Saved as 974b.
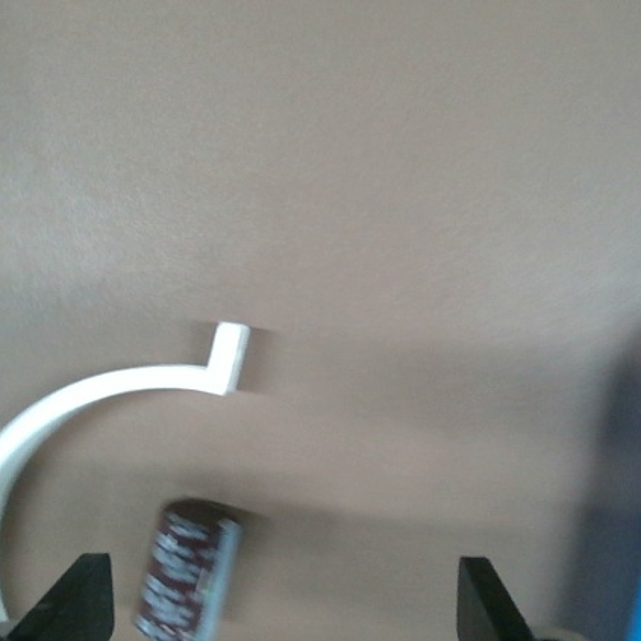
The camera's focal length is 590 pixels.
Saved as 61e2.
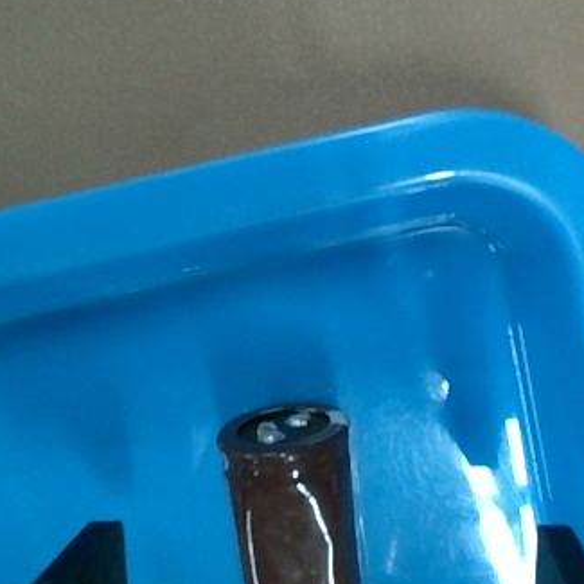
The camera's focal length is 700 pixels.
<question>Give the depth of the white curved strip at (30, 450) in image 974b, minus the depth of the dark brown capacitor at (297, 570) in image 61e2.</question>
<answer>7.7 cm</answer>
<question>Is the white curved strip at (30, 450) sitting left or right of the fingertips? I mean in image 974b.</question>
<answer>left</answer>
